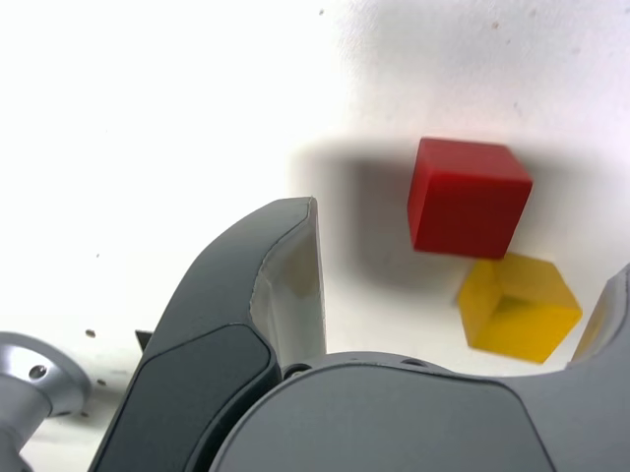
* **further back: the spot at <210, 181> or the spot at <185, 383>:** the spot at <210, 181>
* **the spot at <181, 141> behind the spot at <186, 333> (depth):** 12.7 centimetres
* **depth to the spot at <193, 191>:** 21.8 centimetres
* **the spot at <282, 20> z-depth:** 16.4 centimetres
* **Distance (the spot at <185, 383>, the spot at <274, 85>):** 14.9 centimetres
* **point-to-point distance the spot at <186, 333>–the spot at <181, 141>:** 15.1 centimetres
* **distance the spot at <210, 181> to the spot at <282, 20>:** 9.0 centimetres
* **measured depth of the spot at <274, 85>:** 18.0 centimetres
